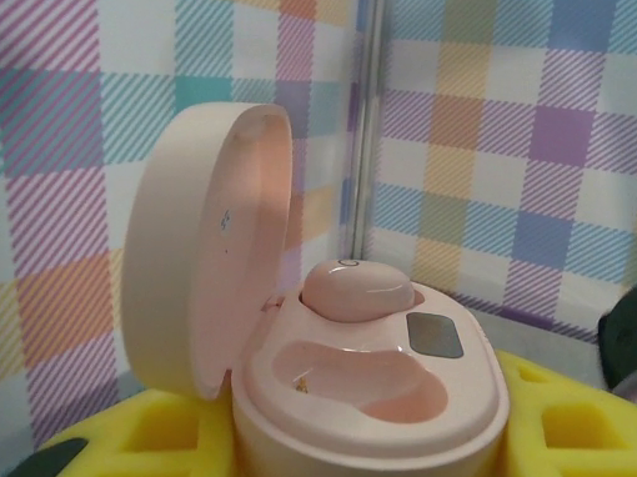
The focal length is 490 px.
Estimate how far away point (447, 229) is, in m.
0.90
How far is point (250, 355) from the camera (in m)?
0.07
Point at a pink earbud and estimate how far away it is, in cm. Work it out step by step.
Location: (346, 291)
Edge pixels: (302, 290), (414, 290)
Span in the image = 414 - 302 = 112 px
Real span: about 2.0 cm
Distance from the camera = focal length * real span / span in the image = 490 * 2.0 / 112 = 8.8 cm
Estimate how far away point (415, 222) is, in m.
0.93
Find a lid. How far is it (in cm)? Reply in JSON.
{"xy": [189, 282], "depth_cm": 5.4}
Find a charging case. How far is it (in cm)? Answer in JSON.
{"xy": [389, 405], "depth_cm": 6.7}
